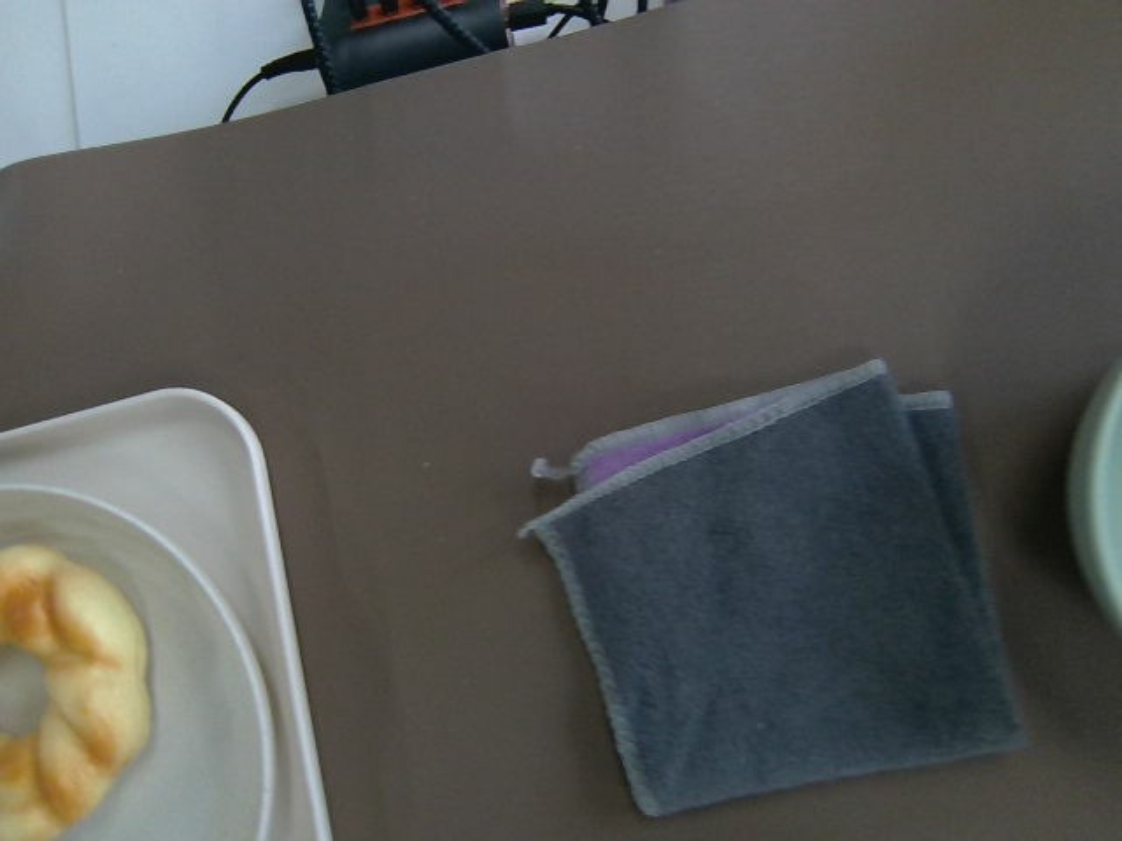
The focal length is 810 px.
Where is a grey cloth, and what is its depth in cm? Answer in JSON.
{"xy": [765, 556], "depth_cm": 28.7}
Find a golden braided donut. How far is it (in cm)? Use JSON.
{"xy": [63, 614], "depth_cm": 29.5}
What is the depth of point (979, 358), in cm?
29.8
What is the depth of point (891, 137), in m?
0.312
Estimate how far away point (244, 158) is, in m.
0.338
